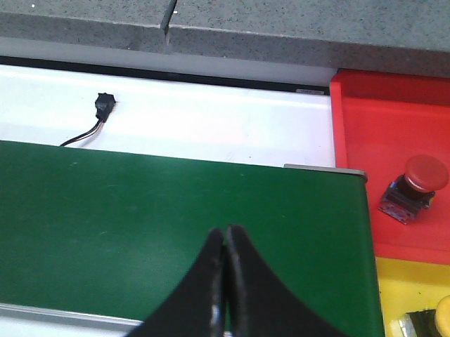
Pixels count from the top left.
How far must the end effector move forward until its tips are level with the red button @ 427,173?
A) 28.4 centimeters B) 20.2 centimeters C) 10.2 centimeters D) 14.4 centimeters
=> B)
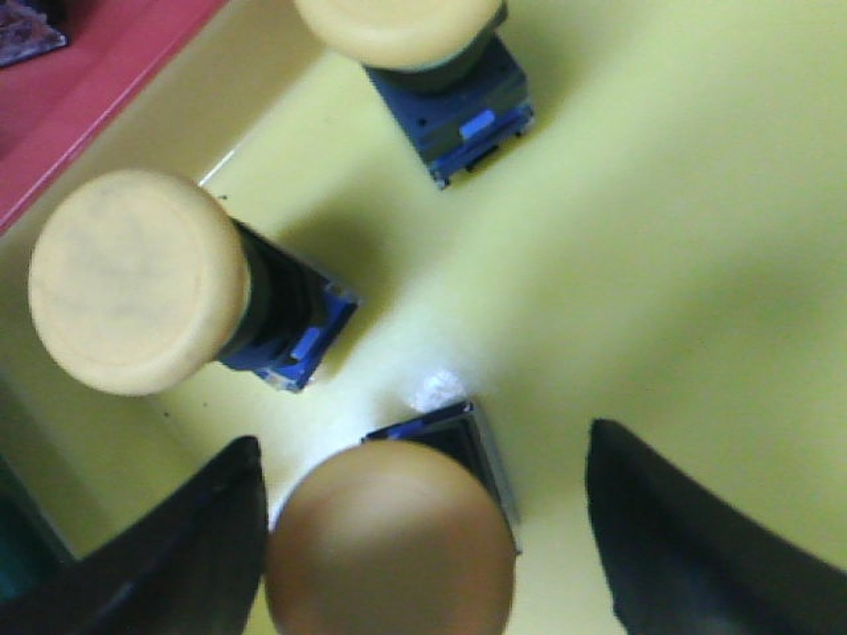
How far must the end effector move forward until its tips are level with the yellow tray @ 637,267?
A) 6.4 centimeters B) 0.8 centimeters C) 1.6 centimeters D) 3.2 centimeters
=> A)
